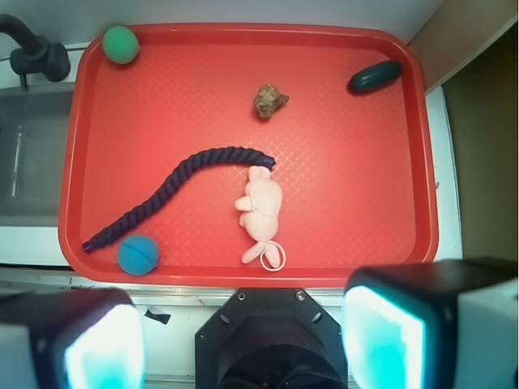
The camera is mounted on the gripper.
Question: What would you say the width of the blue crocheted ball at (138,255) is?
Answer: My estimate is 3.8 centimetres.

Question: The blue crocheted ball at (138,255) and the pink plush at (261,208): distance?
Answer: Straight line: 12.8 centimetres.

